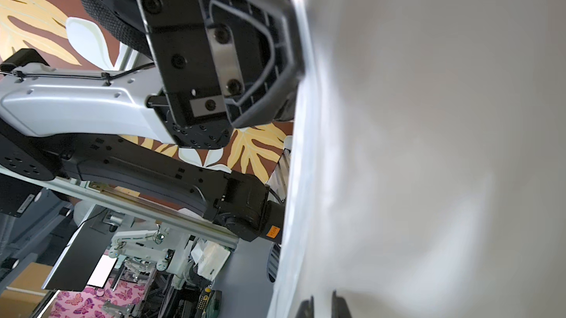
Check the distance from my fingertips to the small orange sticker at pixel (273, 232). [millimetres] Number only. 375
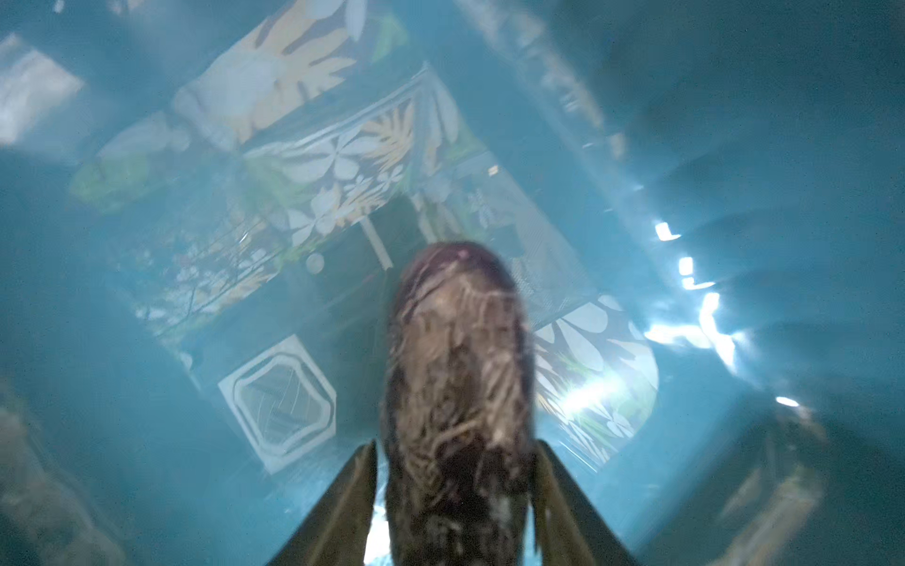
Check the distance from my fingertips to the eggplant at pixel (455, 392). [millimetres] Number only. 33
